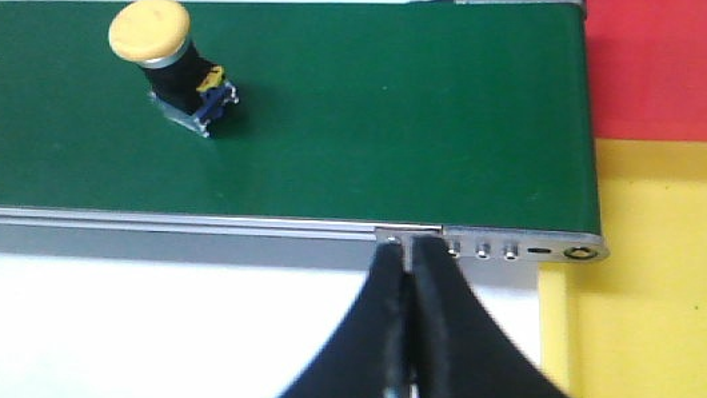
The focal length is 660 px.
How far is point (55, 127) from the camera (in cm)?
37.7
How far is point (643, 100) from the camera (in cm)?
42.9
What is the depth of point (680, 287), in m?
0.362
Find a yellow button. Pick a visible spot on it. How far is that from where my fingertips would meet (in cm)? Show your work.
Where the fingertips would meet: at (422, 293), depth ~ 11.7 cm
Yellow button: at (150, 28), depth ~ 31.1 cm
Ahead = object depth - fingertip depth = 31.1 - 11.7 = 19.4 cm
Right of the fingertips ~ -12.3 cm
Down from the fingertips ~ -7.1 cm
Total distance = sqrt(ahead**2 + right**2 + down**2) = sqrt(19.4**2 + (-12.3)**2 + (-7.1)**2) = 24.0 cm
